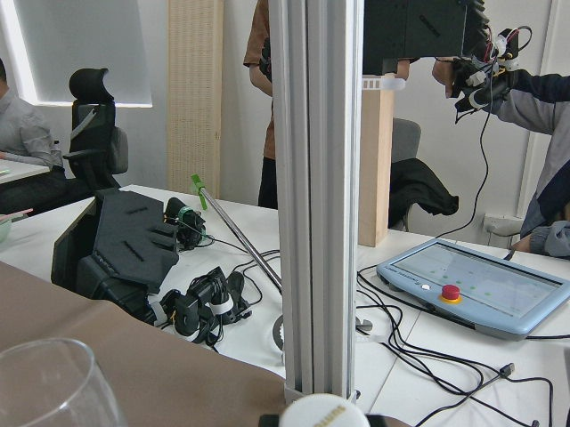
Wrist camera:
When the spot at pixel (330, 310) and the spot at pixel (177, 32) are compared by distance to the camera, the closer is the spot at pixel (330, 310).
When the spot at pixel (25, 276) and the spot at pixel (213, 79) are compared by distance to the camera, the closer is the spot at pixel (25, 276).
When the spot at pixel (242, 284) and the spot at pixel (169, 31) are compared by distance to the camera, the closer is the spot at pixel (242, 284).
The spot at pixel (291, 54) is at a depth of thirty centimetres.
